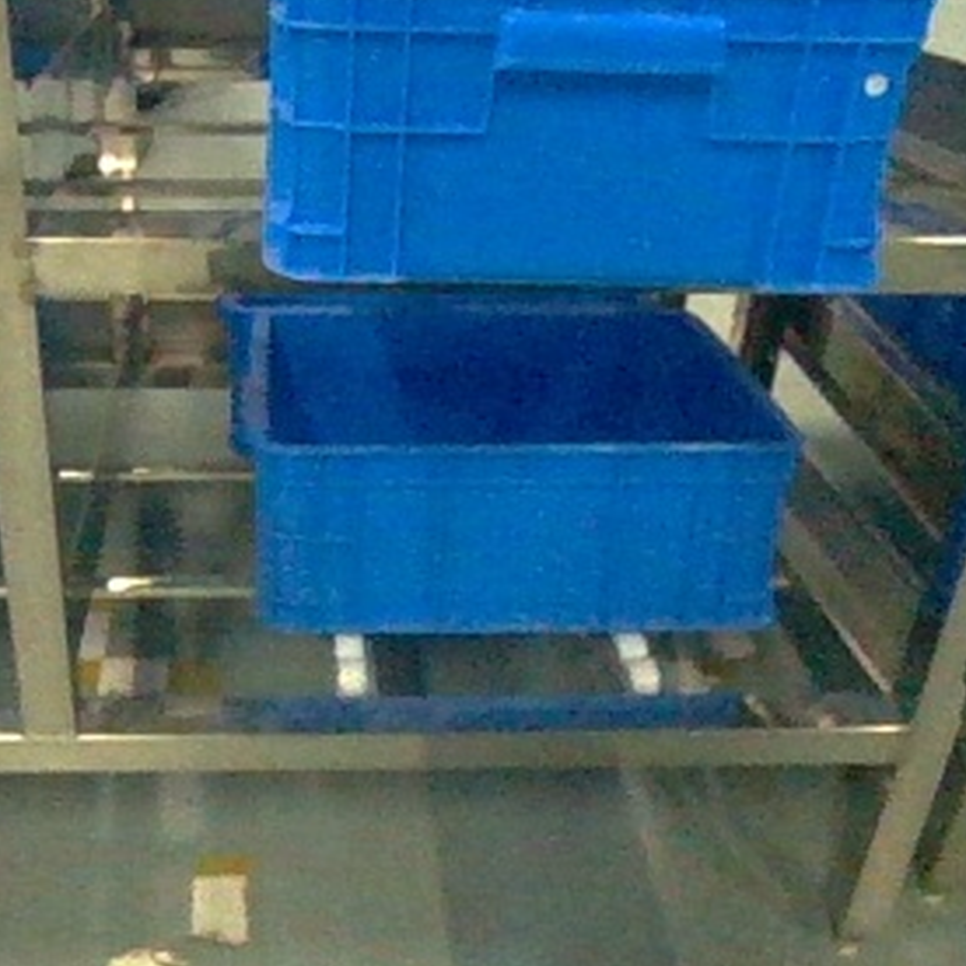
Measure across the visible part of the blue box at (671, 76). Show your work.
Actual span ≈ 30.6 cm
Endpoints: (275, 68), (904, 82)
Apparent span = √((904 − 275)² + (82 − 68)²) = 629 px
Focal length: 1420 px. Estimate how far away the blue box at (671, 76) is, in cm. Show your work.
Depth = focal length × actual span / apparent span = 1420 × 30.6 / 629 = 69.1 cm
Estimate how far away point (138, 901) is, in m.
1.21
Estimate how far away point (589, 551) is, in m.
1.11
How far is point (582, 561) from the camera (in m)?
1.11
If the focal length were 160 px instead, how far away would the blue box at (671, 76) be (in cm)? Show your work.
Depth = focal length × actual span / apparent span = 160 × 30.6 / 629 = 7.8 cm
